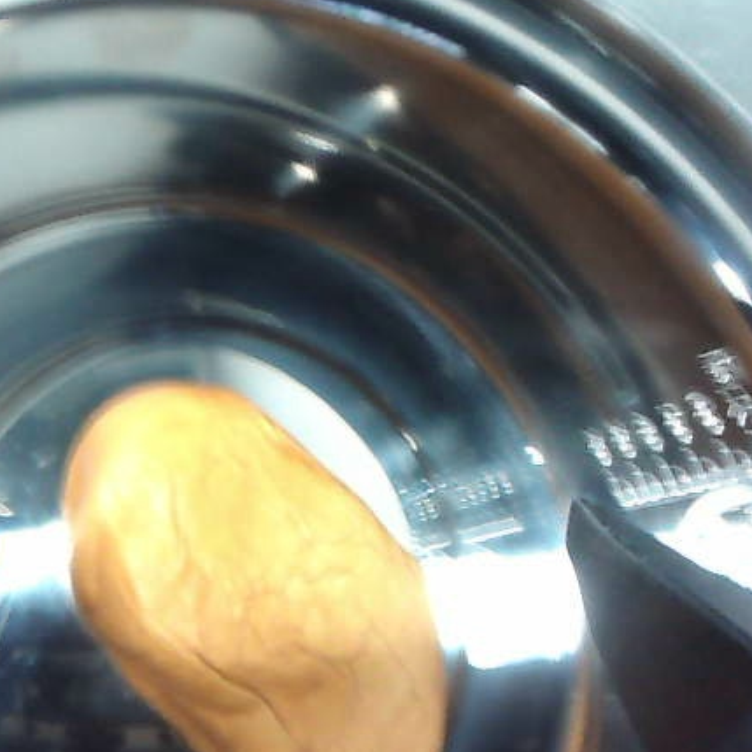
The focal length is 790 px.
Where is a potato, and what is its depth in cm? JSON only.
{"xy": [251, 596], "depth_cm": 12.7}
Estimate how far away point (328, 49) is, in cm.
16.2
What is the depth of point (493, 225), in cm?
18.2
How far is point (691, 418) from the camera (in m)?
0.16
